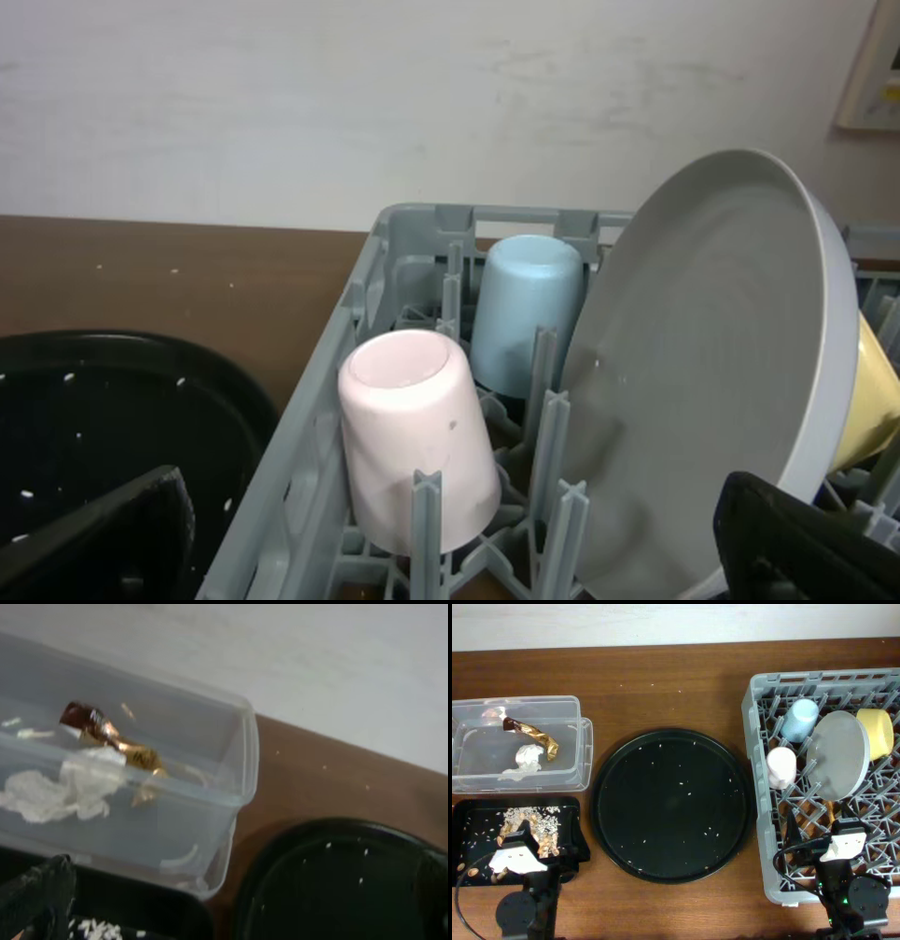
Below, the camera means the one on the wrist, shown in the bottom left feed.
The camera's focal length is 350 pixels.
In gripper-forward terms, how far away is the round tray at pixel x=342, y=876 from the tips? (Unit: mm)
Around 189 mm
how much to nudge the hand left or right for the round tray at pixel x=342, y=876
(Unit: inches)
Right 3.9 in
